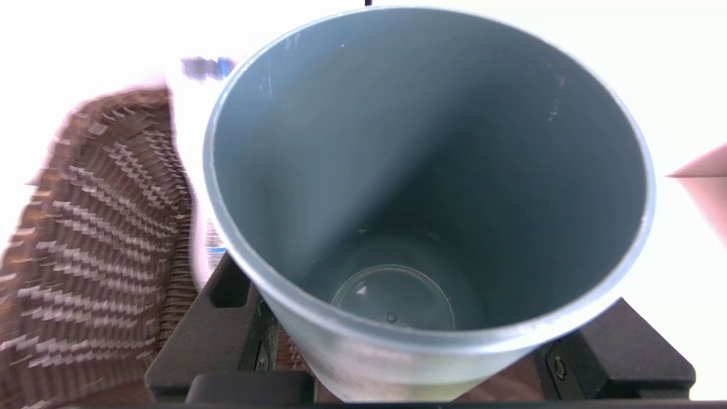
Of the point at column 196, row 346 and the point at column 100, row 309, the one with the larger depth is the point at column 100, row 309.
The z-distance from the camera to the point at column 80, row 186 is 21 cm.
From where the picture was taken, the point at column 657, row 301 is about 28 cm away.
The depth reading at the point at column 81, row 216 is 20 cm.
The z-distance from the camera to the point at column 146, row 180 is 25 cm.
